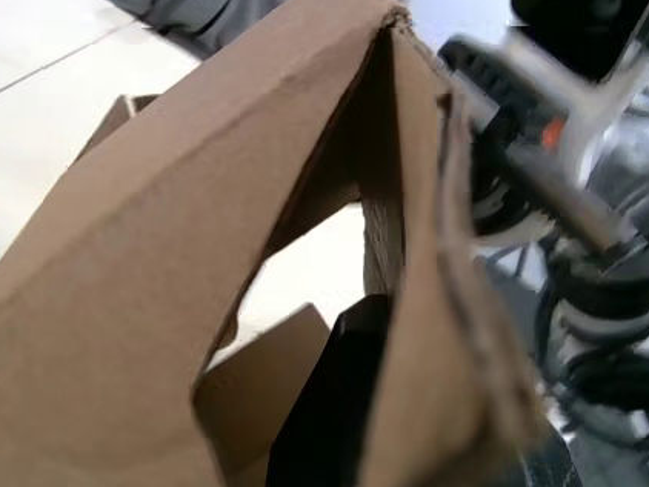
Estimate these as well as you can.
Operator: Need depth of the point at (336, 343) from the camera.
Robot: That's 7.5 centimetres.
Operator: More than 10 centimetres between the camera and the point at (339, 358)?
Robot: No
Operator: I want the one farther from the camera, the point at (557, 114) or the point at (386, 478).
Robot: The point at (557, 114) sits farther back.
